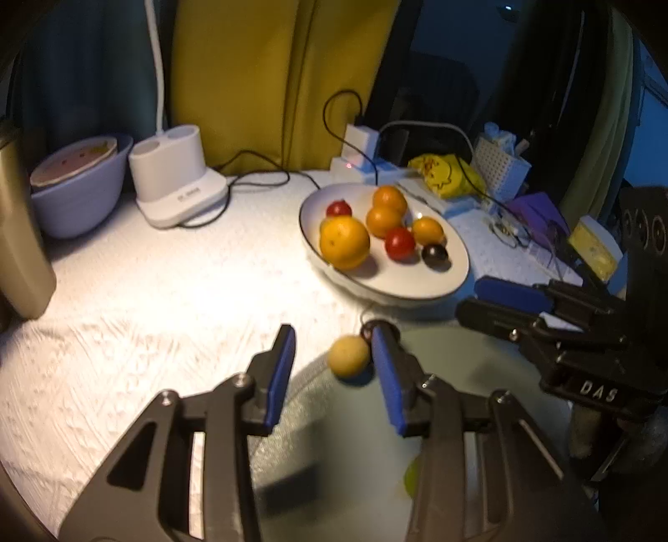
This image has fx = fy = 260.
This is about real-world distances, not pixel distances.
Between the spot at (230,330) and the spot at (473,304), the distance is 16 cm.
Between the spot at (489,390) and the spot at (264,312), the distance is 19 cm.
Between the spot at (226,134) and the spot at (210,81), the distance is 8 cm.
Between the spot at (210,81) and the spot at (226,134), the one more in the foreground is the spot at (210,81).
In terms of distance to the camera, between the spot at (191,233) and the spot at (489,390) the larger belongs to the spot at (191,233).
